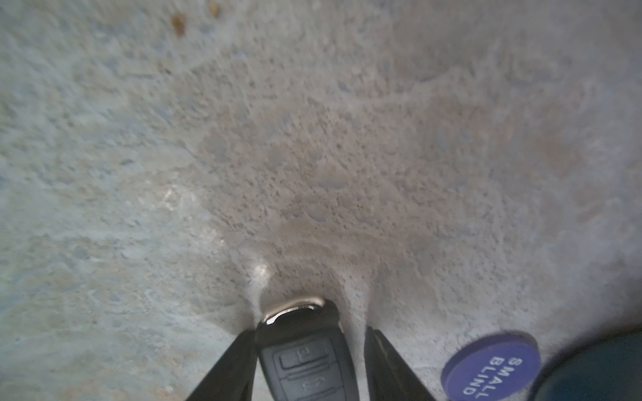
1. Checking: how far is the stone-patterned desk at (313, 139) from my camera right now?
About 0.063 metres.
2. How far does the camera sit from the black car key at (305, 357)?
About 0.076 metres.
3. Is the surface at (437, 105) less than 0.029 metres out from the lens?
No.
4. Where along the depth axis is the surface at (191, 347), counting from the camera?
About 0.091 metres.
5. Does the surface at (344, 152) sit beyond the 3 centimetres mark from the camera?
Yes.
